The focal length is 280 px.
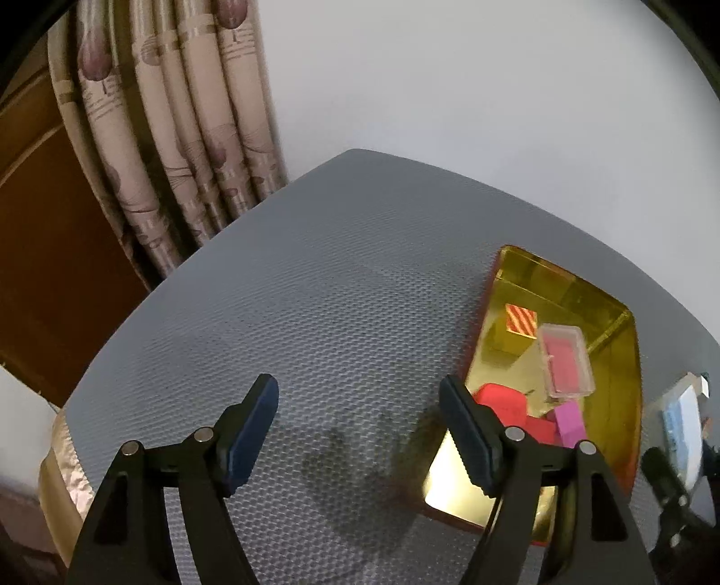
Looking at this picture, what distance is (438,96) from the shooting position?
1.110 feet

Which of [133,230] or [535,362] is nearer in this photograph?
[535,362]

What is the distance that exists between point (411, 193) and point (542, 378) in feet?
1.01

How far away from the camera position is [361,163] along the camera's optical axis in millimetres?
450

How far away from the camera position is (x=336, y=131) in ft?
1.63

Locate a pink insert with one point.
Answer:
[566, 362]

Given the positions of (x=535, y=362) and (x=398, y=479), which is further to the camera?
(x=535, y=362)

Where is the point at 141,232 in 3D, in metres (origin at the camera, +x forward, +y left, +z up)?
(0.471, 0.513, 0.178)

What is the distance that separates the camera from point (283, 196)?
0.39 m

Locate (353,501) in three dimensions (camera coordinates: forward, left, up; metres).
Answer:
(0.162, 0.006, -0.137)

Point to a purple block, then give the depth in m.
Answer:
(569,423), 0.169 m

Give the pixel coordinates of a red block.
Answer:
(504, 403)

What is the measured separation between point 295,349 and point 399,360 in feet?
0.30

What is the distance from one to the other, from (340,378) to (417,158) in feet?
1.39

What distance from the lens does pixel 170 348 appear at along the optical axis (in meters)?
0.24

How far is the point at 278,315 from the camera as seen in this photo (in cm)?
26.0

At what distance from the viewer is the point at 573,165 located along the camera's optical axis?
0.947 feet

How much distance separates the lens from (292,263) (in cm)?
30.1

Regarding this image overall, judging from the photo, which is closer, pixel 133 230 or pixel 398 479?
pixel 398 479

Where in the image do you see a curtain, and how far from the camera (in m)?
(171, 135), 0.383 m

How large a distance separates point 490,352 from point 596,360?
13.8 cm

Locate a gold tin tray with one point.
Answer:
(626, 405)
